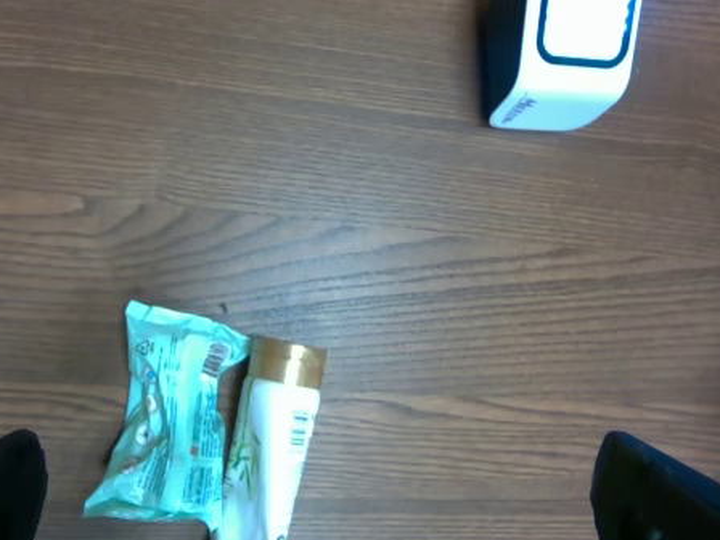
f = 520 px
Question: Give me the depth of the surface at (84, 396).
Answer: From the viewpoint of this photo, the surface at (84, 396) is 31.5 centimetres away.

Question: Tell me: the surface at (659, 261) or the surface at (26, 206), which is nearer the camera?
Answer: Between the surface at (659, 261) and the surface at (26, 206), the lens is nearest to the surface at (26, 206).

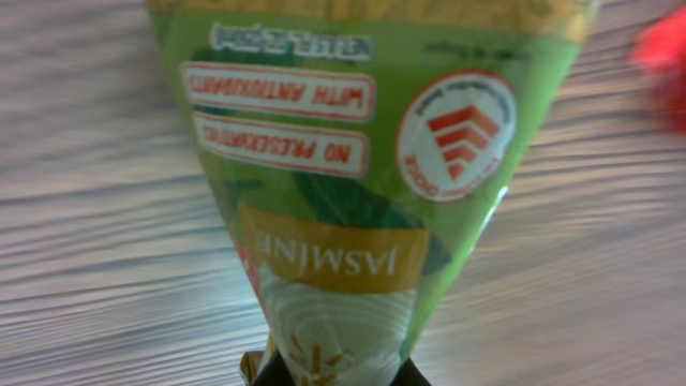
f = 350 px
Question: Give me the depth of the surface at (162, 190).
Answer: From the viewpoint of this photo, the surface at (162, 190) is 12.6 centimetres away.

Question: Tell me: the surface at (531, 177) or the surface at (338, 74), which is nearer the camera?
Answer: Between the surface at (531, 177) and the surface at (338, 74), the lens is nearest to the surface at (338, 74).

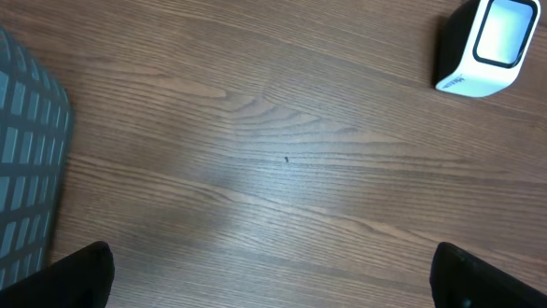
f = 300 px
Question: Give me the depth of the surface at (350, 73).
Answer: From the viewpoint of this photo, the surface at (350, 73) is 42.7 centimetres away.

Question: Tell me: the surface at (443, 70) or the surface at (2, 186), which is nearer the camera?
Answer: Between the surface at (443, 70) and the surface at (2, 186), the lens is nearest to the surface at (2, 186).

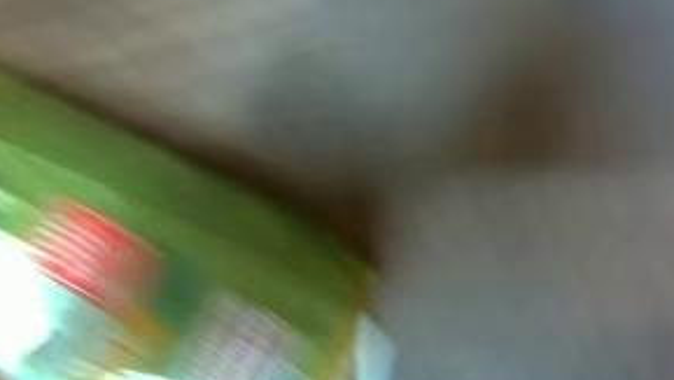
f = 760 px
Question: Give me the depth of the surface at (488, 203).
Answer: From the viewpoint of this photo, the surface at (488, 203) is 13.9 centimetres away.

